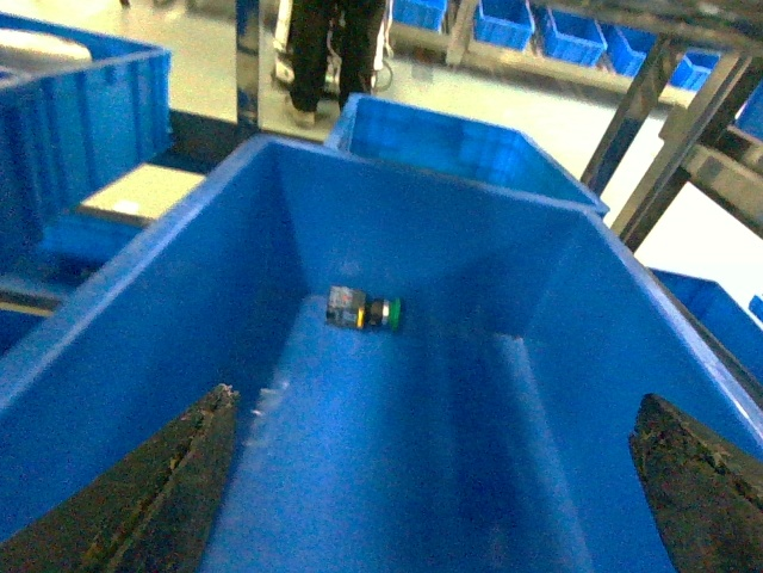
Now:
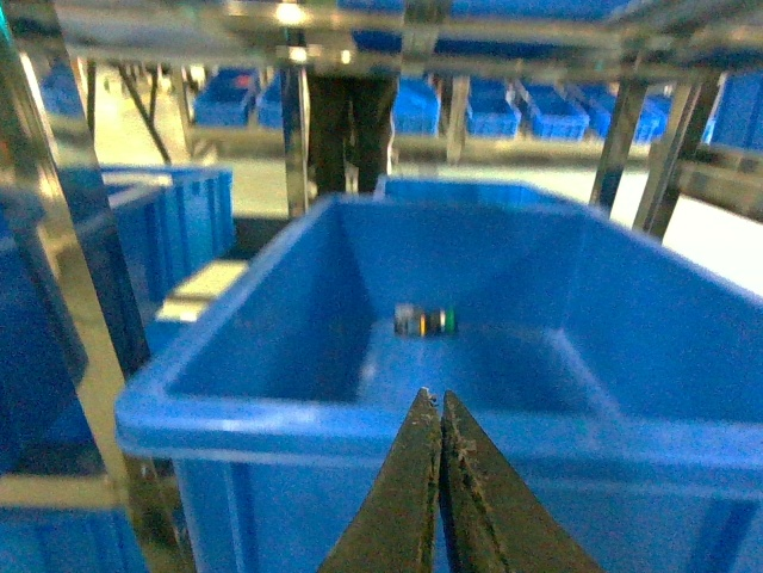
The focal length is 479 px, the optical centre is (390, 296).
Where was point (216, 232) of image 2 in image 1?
[141, 131]
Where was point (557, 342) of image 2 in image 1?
[513, 353]
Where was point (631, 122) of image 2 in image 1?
[661, 80]
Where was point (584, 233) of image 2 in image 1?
[573, 239]
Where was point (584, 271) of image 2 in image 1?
[563, 283]
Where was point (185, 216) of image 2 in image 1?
[90, 111]
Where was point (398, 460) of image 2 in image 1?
on the gripper
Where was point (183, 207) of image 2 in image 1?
[86, 99]
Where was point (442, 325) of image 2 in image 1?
[385, 317]
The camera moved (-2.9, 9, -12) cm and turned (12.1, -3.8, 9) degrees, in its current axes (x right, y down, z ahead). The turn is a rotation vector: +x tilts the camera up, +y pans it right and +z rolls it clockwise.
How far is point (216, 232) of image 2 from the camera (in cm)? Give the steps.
In image 1: (141, 131)
Lens distortion: small
Corrected for the turn = (141, 131) rotated by (-12.1, 3.8, -9) degrees = (175, 276)
Disparity in y = 276 - 232 = 44 px
Pixels from centre = 276 - 296 = -20 px
Depth = (focal length * move down - pixels from centre * move ahead) / disparity = (479 * 9 - (-20) * (-12)) / 44 = (4311 - 240) / 44 = 4071 / 44 = 92.5 cm
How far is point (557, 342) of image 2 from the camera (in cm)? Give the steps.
In image 1: (513, 353)
Lens distortion: small
Corrected for the turn = (513, 353) rotated by (-12.1, 3.8, -9) degrees = (570, 437)
Disparity in y = 437 - 342 = 95 px
Pixels from centre = 437 - 296 = 141 px
Depth = (focal length * move down - pixels from centre * move ahead) / disparity = (479 * 9 - 141 * (-12)) / 95 = (4311 - (-1692)) / 95 = 6003 / 95 = 63.2 cm
